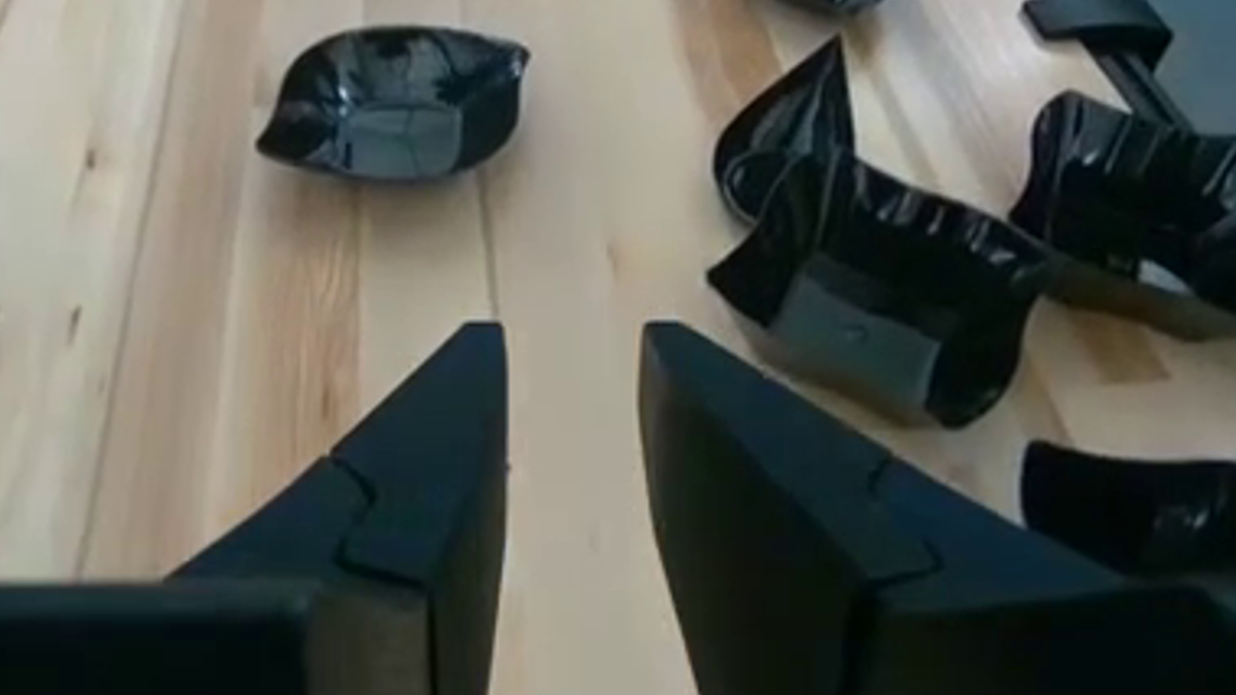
> how wide would u say the glossy black teardrop mini plate located at (399, 96) is
a: 8.7 centimeters b: 0.8 centimeters c: 1.8 centimeters d: 4.0 centimeters
a
